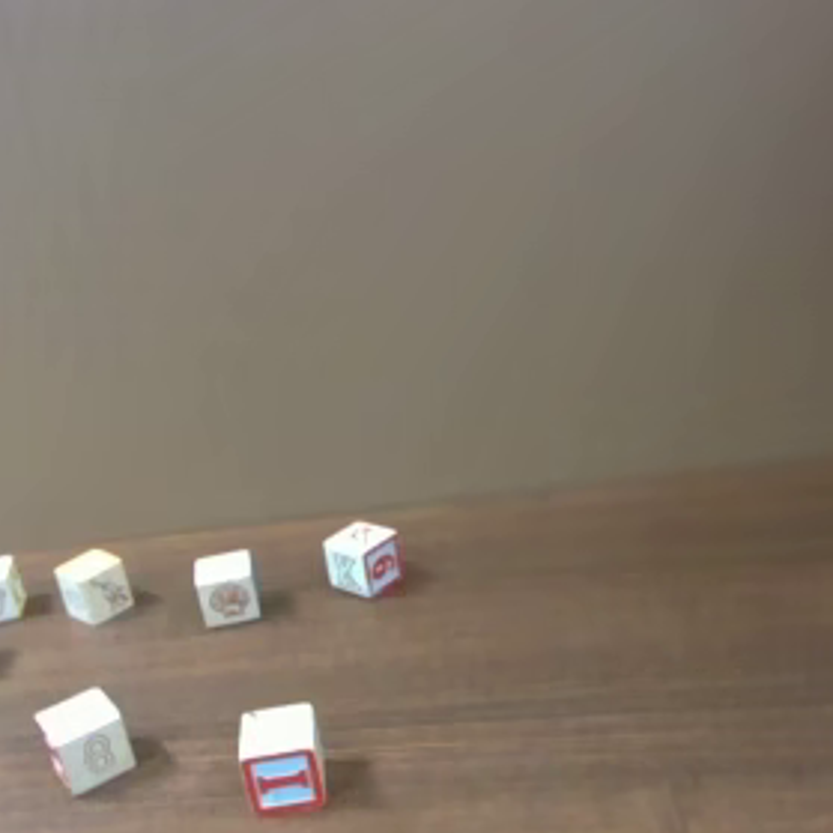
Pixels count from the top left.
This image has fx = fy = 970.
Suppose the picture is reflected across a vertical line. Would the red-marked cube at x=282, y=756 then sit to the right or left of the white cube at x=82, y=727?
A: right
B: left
B
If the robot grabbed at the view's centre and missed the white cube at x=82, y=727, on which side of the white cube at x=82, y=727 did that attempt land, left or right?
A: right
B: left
A
